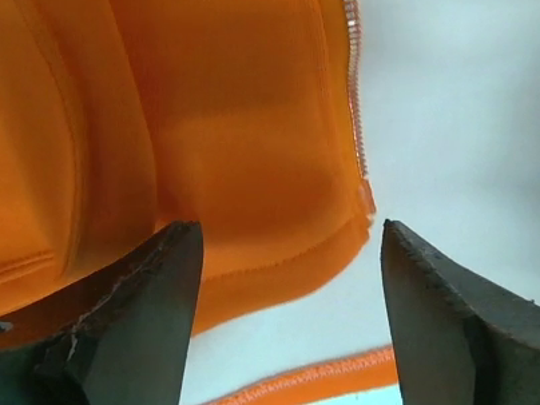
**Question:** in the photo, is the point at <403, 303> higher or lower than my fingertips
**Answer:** lower

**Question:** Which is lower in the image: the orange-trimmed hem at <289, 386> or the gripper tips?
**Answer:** the orange-trimmed hem at <289, 386>

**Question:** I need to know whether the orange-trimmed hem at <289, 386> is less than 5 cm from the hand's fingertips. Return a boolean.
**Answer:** false

